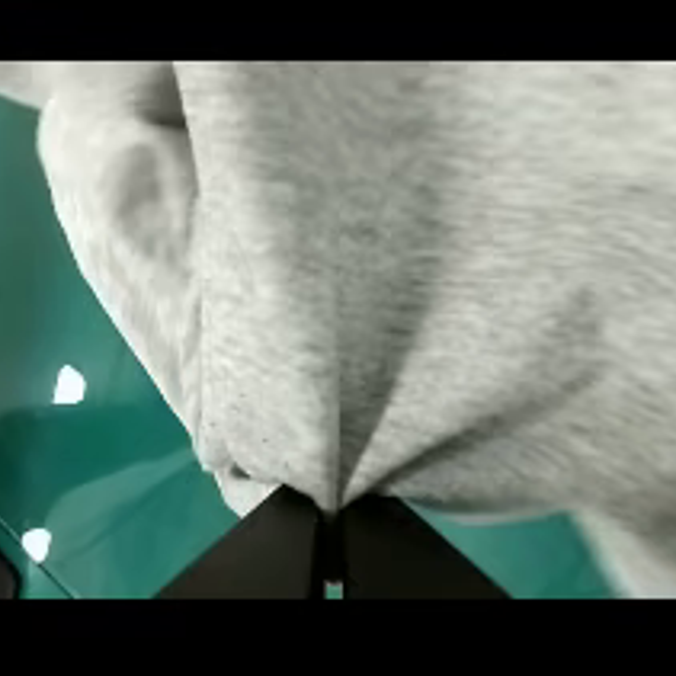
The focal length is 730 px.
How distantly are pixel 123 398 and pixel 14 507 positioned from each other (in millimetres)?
129

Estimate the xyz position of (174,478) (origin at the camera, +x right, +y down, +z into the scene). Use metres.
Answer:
(-0.073, 0.063, 0.324)

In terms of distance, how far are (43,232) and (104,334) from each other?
0.060 m

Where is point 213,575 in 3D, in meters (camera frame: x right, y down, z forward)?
(-0.019, 0.036, 0.108)

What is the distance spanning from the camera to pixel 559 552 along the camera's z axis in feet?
0.795

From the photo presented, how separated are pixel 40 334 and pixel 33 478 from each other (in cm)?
8.4

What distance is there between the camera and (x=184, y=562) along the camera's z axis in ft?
1.088

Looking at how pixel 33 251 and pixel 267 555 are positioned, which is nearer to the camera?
pixel 267 555

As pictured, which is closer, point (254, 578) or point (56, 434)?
point (254, 578)

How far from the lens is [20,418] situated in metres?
0.385

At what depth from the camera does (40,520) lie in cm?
39.2

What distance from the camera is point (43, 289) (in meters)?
0.354

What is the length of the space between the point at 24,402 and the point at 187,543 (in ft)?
0.417

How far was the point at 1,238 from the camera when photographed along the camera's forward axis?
36.5cm

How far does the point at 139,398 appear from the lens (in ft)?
1.074

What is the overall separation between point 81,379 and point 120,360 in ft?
0.109

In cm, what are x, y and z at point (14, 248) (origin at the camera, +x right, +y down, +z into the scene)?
(-16.2, -4.5, 36.2)

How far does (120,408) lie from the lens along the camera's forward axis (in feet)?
1.104

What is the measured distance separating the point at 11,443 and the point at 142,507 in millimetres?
106

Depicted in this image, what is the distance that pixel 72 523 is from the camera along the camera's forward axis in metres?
0.376

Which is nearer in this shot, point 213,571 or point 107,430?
point 213,571
